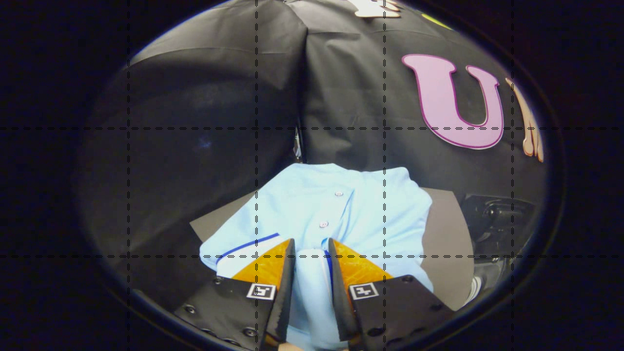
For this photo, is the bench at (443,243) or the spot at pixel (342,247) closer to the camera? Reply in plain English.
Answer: Closer: the spot at pixel (342,247)
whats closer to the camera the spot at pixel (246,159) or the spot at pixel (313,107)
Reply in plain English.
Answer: It's the spot at pixel (246,159).
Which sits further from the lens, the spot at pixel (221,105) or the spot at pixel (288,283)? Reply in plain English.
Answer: I think the spot at pixel (221,105).
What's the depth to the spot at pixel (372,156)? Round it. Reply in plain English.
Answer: Roughly 18 in from the viewpoint.
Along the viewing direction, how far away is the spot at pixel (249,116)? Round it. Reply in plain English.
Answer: Looks like 12 in.
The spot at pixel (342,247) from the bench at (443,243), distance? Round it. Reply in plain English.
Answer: Looks like 6 in.
